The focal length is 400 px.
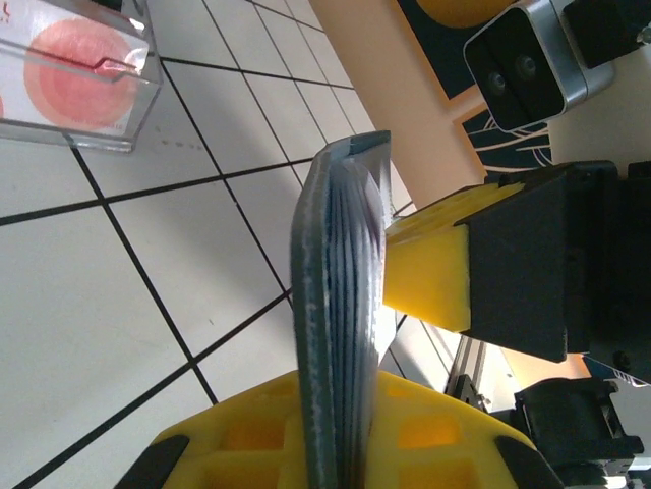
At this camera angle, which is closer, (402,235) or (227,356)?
(402,235)

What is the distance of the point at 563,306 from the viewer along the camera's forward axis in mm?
128

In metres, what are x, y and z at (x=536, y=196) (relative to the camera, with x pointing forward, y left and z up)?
(0.122, -0.065, 0.015)

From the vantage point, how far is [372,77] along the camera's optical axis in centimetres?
66.9

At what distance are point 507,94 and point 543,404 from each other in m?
0.311

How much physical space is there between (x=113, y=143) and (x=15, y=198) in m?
0.063

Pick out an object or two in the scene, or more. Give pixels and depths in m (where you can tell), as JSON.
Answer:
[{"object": "pink-red card", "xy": [76, 76], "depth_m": 0.192}, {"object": "card holder", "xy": [341, 255]}]

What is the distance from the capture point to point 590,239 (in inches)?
5.31

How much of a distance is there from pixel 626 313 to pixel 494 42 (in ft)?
0.349

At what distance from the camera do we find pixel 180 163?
0.272 m

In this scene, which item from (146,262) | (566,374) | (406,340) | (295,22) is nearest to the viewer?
(146,262)

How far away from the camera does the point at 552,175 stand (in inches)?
5.04

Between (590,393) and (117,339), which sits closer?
(117,339)

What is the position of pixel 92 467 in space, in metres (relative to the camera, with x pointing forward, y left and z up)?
(0.164, 0.095, -0.091)

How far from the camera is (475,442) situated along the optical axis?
6.1cm

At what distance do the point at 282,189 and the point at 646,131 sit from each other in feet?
0.875

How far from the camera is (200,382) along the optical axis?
8.62 inches

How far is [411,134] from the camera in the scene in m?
0.667
